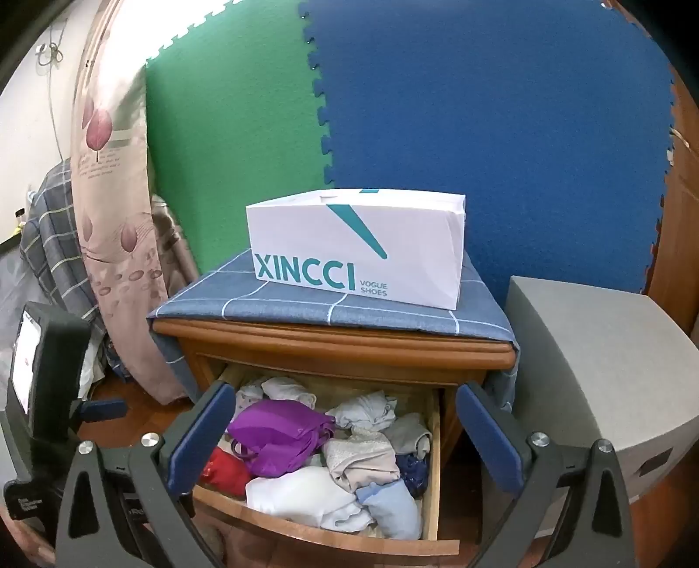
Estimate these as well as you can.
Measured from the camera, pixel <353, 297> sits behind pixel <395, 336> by 7.1 centimetres.
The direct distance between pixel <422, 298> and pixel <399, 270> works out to 4.2 centimetres.
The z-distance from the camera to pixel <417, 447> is 30.3 centimetres.
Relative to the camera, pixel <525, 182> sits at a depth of 45.5 centimetres.
